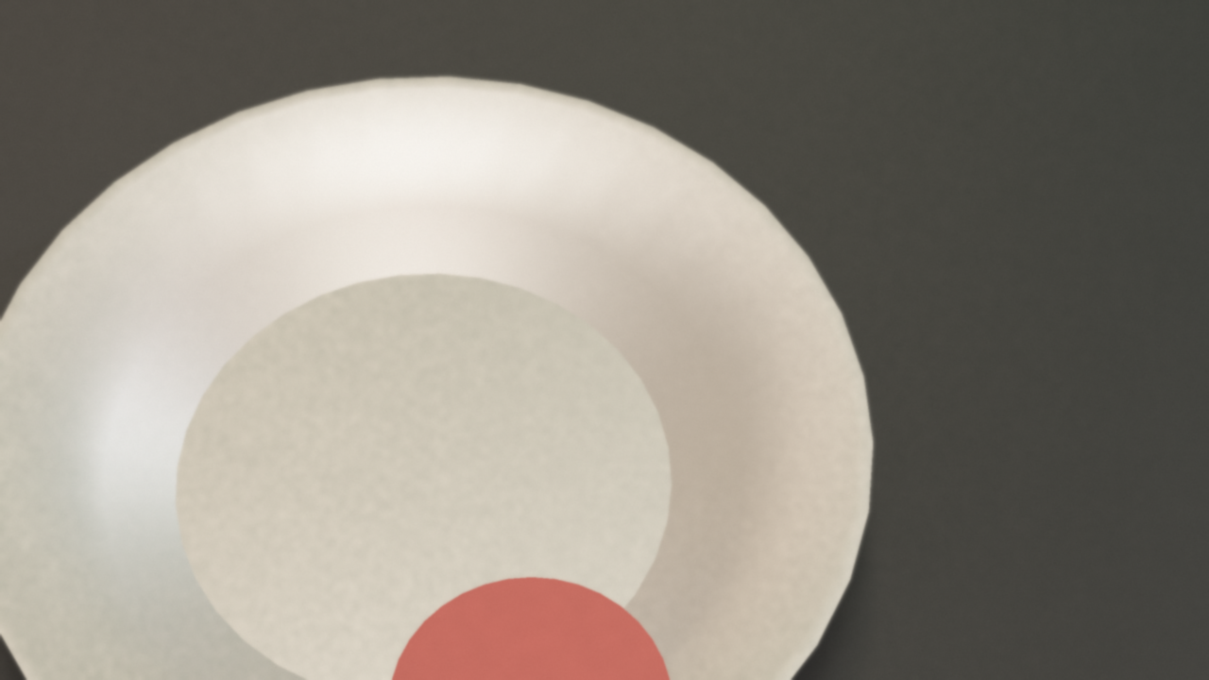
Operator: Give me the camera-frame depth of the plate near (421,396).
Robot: 47.6 cm
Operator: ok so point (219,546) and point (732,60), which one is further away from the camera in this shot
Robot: point (732,60)
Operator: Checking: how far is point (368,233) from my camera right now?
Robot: 49.2 cm
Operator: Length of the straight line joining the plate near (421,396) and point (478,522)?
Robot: 3.1 cm
